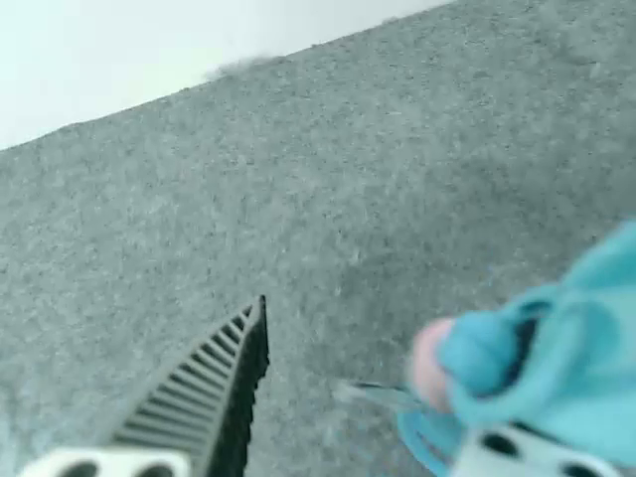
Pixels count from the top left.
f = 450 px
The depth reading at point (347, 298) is 28.7 cm.
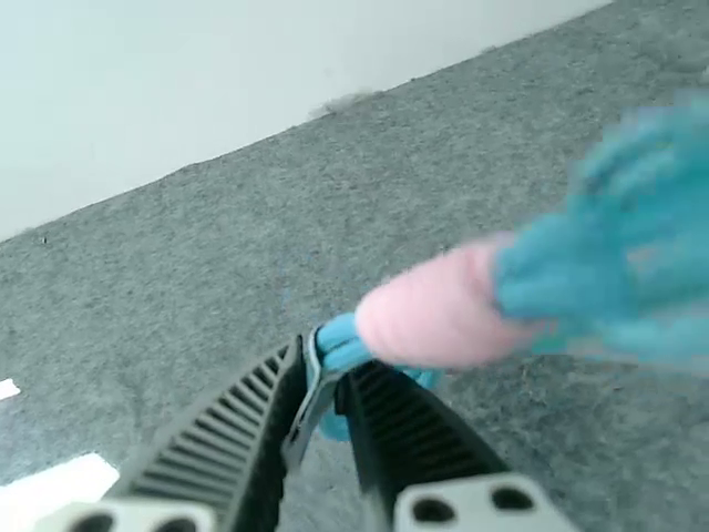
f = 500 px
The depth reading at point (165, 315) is 35.7 cm.
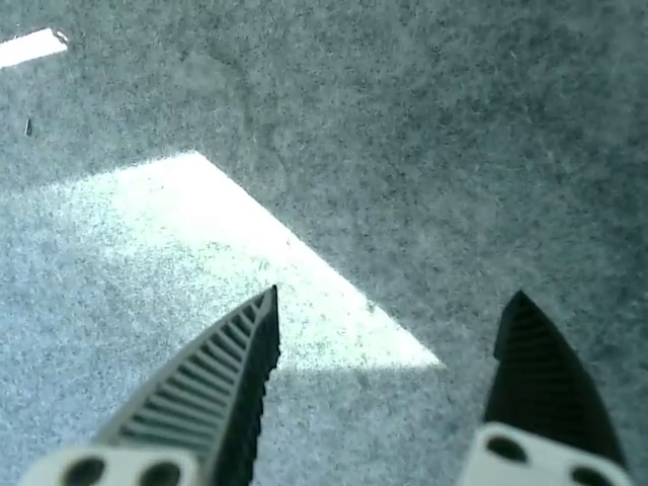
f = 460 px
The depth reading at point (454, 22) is 20.6 cm.
